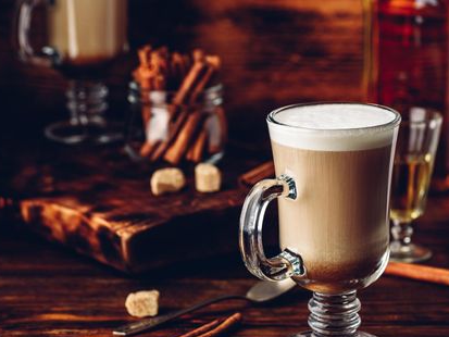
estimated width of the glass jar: 7.3 centimetres
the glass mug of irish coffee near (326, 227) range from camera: 80.0 centimetres
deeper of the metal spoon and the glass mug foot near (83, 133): the glass mug foot
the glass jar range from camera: 108.2 centimetres
